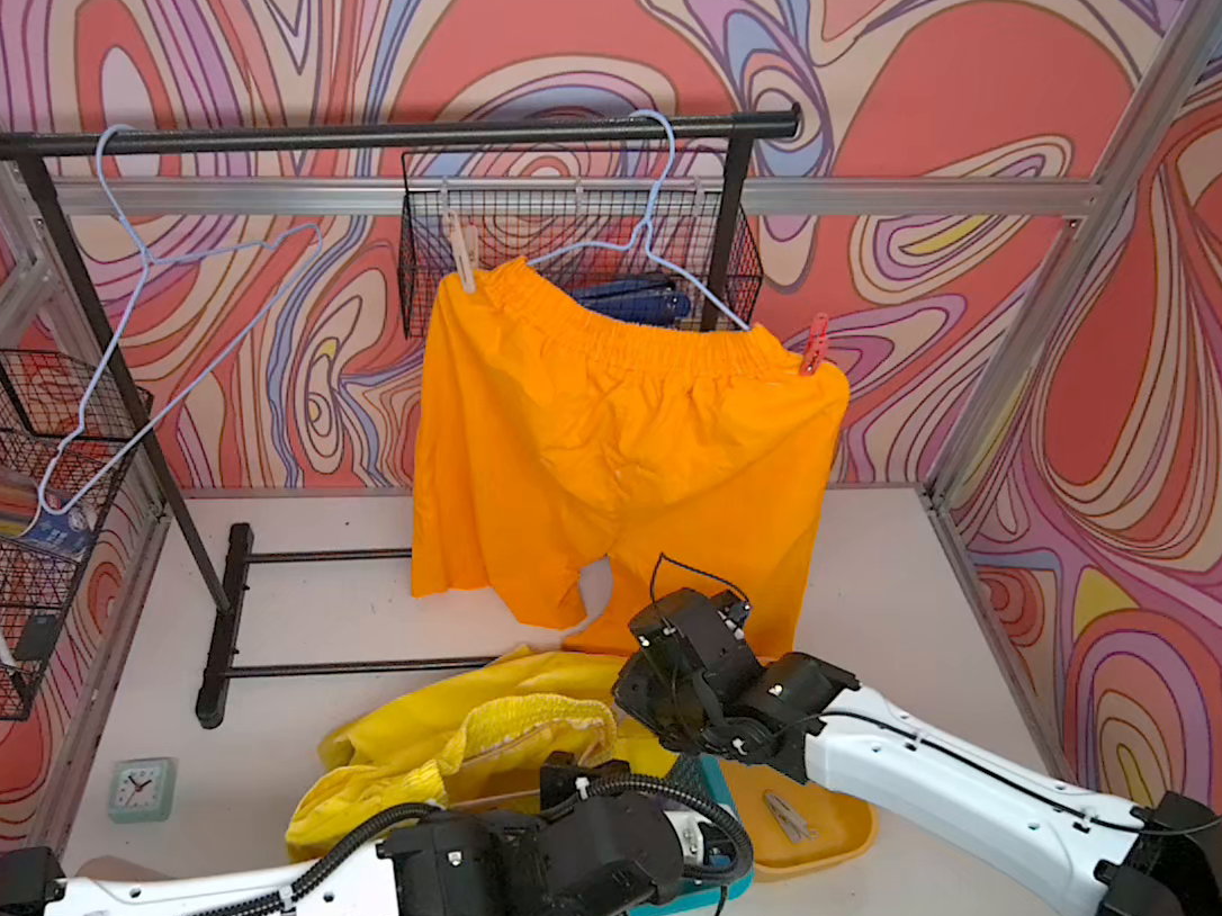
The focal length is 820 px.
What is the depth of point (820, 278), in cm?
101.8
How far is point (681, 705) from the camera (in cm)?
62.9
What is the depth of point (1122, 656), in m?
0.901
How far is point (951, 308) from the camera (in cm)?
104.8
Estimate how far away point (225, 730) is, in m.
0.986
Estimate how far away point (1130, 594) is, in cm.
89.0
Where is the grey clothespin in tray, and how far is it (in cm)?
(796, 826), 87.4 cm
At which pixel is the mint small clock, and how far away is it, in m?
(146, 788), 0.909 m
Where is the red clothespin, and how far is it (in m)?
(823, 334), 1.051 m
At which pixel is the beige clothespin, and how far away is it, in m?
(467, 245), 0.766 m
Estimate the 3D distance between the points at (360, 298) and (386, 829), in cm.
74.8
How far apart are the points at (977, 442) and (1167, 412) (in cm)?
34.3
